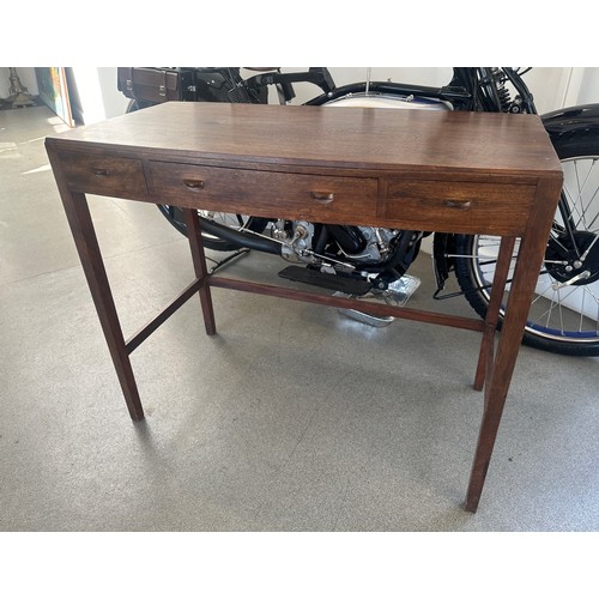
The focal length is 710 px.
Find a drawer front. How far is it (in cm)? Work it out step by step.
Location: (264, 193)
Endpoints: (149, 181), (374, 203)
Apparent size = √((374 − 149)² + (203 − 181)²) = 226 px
Actual size ≈ 44.3 cm
Distance from the camera = focal length × actual size ÷ apparent size = 710 × 44.3 ÷ 226 = 139.2 cm
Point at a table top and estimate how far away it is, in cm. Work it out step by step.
Location: (331, 138)
Endpoints: (50, 138), (550, 145)
Apparent size = √((550 − 50)² + (145 − 138)²) = 500 px
Actual size ≈ 104.1 cm
Distance from the camera = focal length × actual size ÷ apparent size = 710 × 104.1 ÷ 500 = 147.8 cm
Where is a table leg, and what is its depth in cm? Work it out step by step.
Location: (504, 365)
Endpoints: (469, 509), (531, 241)
Apparent size = √((531 − 469)² + (509 − 241)²) = 275 px
Actual size ≈ 53.8 cm
Distance from the camera = focal length × actual size ÷ apparent size = 710 × 53.8 ÷ 275 = 138.9 cm
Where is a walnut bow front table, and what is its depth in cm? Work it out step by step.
Location: (326, 192)
Endpoints: (53, 167), (549, 228)
Apparent size = √((549 − 53)² + (228 − 167)²) = 500 px
Actual size ≈ 99.1 cm
Distance from the camera = focal length × actual size ÷ apparent size = 710 × 99.1 ÷ 500 = 140.7 cm
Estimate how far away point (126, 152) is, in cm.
145.2
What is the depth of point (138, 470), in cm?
173.8
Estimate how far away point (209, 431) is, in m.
1.85
